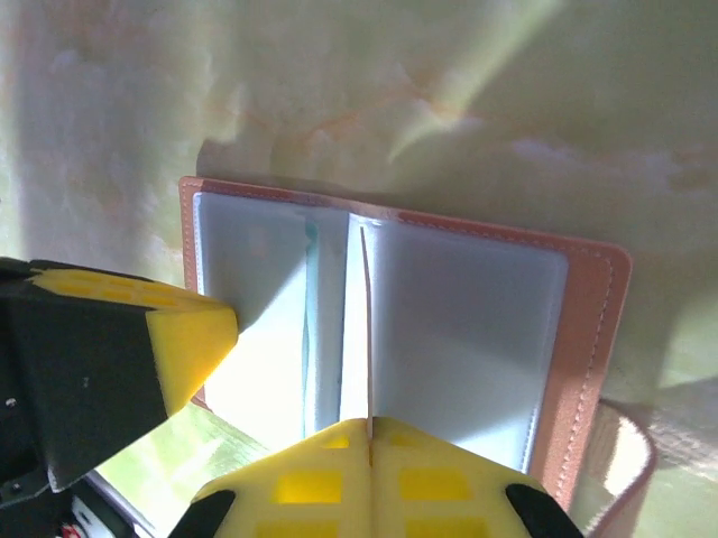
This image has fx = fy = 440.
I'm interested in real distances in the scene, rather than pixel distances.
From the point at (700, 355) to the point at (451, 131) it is 3 inches.
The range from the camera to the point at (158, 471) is 10 inches.
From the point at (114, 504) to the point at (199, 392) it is 7 inches.
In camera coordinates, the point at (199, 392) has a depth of 8 inches.
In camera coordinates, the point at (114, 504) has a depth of 12 inches.
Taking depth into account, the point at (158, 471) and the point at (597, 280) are 10 inches apart.
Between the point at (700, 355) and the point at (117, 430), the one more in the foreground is the point at (700, 355).
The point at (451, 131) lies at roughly 5 inches from the camera.
